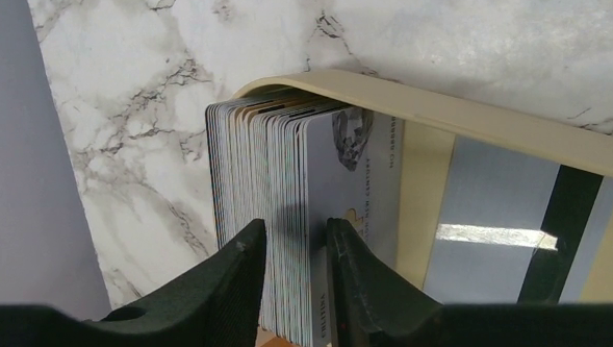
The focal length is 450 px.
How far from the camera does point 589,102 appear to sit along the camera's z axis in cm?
14.1

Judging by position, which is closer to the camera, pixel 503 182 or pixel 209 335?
pixel 209 335

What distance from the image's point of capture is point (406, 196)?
0.615 ft

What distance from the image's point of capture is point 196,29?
0.768ft

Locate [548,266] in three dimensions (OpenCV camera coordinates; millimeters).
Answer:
(88, 34, 161)

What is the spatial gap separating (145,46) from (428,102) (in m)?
0.182

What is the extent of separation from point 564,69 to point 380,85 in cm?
6.1

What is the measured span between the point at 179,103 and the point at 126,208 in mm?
109

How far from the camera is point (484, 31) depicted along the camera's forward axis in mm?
153

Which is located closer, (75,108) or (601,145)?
(601,145)

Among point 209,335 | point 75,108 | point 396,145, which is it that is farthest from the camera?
point 75,108

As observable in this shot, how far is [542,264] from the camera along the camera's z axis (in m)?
0.162

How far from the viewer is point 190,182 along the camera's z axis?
273 millimetres

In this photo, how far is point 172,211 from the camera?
0.293m

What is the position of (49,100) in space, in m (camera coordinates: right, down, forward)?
(-0.213, -0.060, 0.377)

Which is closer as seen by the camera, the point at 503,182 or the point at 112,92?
the point at 503,182

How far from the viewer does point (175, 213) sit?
0.292 metres

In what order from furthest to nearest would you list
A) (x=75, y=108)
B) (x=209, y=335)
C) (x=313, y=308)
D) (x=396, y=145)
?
1. (x=75, y=108)
2. (x=396, y=145)
3. (x=313, y=308)
4. (x=209, y=335)

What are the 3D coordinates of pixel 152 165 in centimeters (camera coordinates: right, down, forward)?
(-9.8, -0.5, 29.1)

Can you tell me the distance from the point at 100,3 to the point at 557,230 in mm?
274

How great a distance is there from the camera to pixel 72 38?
304mm

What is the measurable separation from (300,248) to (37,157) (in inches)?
12.47

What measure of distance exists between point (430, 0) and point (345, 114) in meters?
0.057
